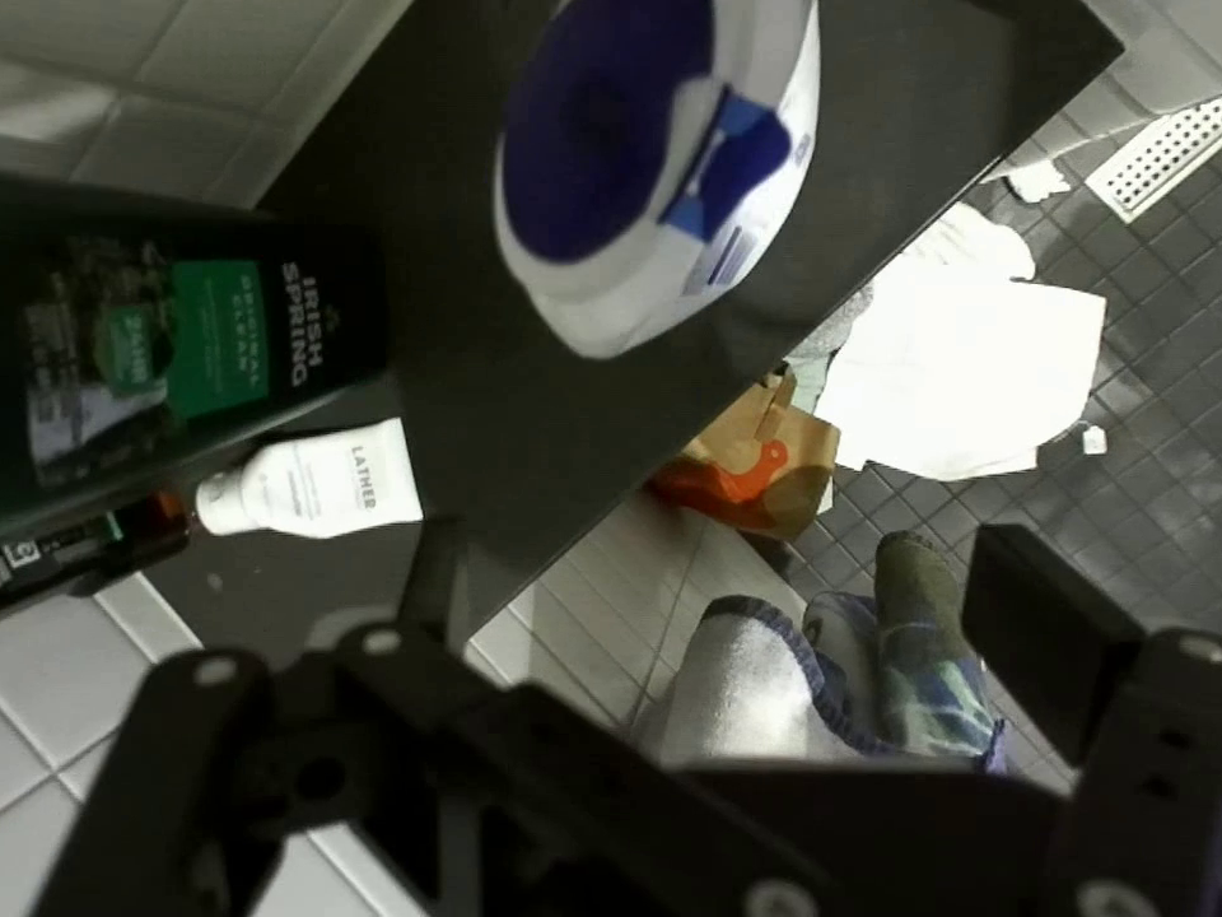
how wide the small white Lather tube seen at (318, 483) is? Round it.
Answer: 5 cm
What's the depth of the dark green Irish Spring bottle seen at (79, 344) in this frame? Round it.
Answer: 23 cm
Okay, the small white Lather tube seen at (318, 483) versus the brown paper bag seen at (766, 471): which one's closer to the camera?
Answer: the small white Lather tube
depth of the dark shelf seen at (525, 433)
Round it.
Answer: 41 cm
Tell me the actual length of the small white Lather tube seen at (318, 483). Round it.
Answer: 10 cm
